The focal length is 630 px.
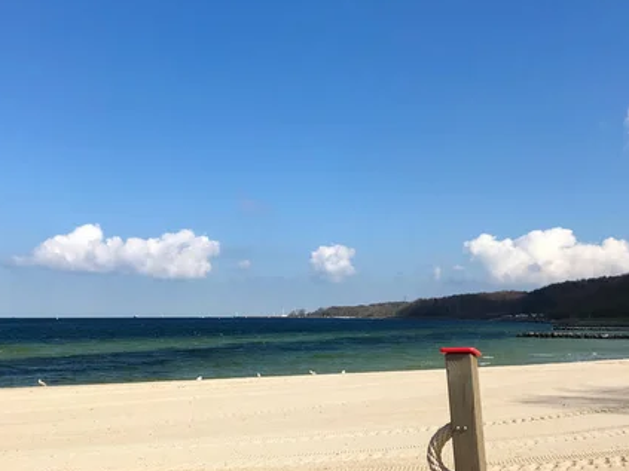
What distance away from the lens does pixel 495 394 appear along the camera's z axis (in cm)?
1701

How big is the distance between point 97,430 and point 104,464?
3.64 meters

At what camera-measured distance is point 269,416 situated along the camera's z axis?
44.9 feet

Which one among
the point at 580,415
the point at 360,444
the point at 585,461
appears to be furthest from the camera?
the point at 580,415

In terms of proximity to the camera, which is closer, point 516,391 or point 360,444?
point 360,444

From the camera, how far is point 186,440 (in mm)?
10864

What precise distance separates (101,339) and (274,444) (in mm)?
71072

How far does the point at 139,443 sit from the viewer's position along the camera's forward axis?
35.2 feet

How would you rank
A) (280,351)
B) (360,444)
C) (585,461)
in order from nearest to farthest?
(585,461)
(360,444)
(280,351)

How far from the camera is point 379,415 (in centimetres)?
1360

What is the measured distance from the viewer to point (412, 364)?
3726cm

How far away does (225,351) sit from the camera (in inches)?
2087

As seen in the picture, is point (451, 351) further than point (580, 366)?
No

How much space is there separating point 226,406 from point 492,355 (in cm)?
3375

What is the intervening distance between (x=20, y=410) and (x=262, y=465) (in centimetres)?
977

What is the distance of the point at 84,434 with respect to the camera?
11.8 m

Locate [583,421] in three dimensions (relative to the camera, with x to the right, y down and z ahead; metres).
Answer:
(4.96, 3.46, 12.04)

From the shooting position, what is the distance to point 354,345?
62.2 metres

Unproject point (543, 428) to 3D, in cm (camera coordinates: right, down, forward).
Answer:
(395, 336, 1120)

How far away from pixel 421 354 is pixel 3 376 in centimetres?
2879

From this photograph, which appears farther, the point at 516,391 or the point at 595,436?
the point at 516,391

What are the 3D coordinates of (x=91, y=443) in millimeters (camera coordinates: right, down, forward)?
(-3935, 3682, 10880)

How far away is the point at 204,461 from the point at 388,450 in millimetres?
2684
